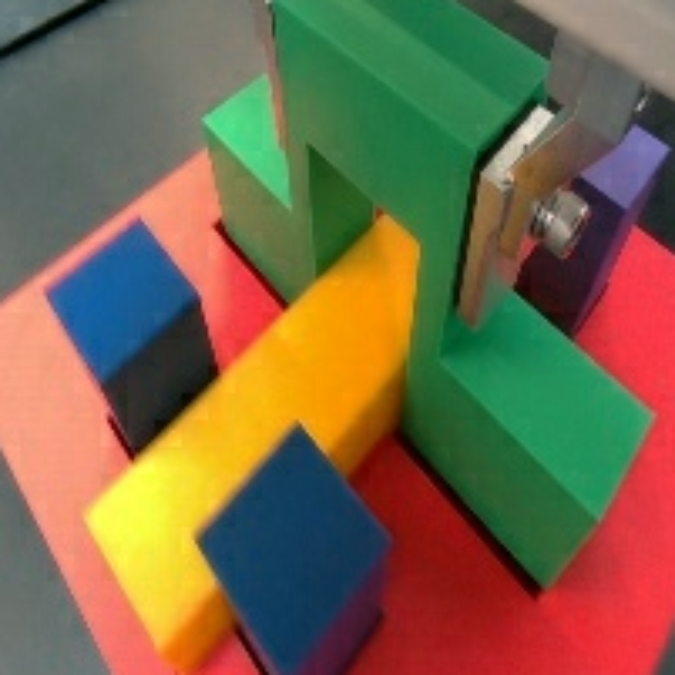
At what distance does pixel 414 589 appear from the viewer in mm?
161

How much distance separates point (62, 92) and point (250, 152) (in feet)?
0.801

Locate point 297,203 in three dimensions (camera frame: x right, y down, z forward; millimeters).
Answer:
(-13, -32, 165)

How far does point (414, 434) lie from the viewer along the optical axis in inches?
7.15

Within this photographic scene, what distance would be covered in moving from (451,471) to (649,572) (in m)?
0.065

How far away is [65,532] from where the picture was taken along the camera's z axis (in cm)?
17.1

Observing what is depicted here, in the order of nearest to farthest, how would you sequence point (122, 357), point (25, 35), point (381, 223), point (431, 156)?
point (431, 156)
point (122, 357)
point (381, 223)
point (25, 35)

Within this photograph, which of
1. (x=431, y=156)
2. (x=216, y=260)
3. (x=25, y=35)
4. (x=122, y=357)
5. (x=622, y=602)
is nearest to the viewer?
(x=431, y=156)

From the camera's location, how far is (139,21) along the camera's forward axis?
0.389 metres

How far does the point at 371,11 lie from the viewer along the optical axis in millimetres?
122

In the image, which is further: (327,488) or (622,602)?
(622,602)

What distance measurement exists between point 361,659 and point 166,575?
0.058 metres

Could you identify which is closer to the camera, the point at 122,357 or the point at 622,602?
the point at 122,357

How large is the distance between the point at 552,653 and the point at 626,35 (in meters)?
0.134

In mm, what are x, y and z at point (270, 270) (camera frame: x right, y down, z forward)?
(-27, -20, 209)

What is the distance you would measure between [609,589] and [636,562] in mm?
12

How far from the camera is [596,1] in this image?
67 millimetres

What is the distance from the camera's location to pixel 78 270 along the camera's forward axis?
146mm

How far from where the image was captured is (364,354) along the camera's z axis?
16.5cm

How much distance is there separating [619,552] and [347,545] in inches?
4.05

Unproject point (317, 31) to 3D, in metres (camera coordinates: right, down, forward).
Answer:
(-0.005, -0.053, 0.119)

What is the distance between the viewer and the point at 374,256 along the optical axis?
0.182 meters

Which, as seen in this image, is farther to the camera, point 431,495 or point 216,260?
point 216,260
